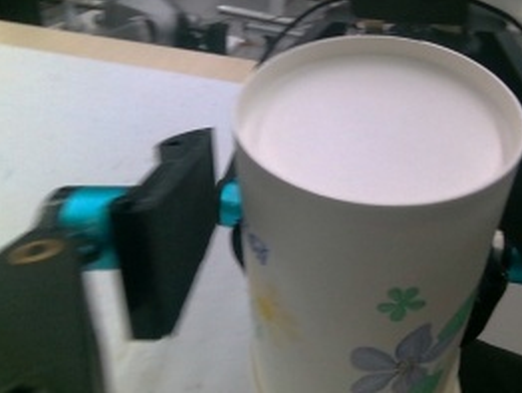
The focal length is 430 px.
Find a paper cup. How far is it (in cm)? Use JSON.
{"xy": [381, 128], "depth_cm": 8.2}
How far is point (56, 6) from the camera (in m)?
2.202
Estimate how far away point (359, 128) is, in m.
0.082
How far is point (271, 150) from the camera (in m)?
0.078
